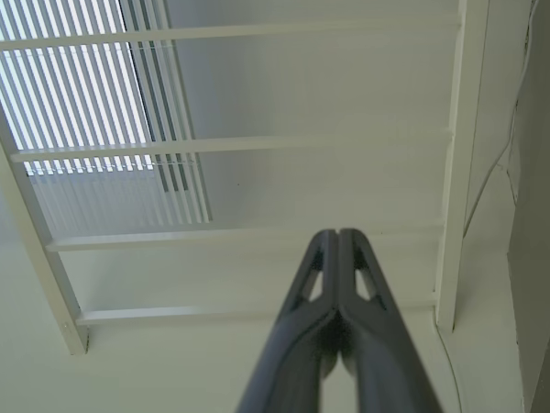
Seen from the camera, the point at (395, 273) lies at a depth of 1.00 m.
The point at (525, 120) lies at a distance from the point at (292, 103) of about 0.48 m.
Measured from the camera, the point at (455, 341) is 0.95 m away.
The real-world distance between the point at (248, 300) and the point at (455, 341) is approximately 0.47 m.
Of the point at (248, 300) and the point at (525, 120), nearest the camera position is the point at (525, 120).
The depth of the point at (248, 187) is 1.09 m.
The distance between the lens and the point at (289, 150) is 1.06 m.
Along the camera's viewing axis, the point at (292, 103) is 0.97 m out.
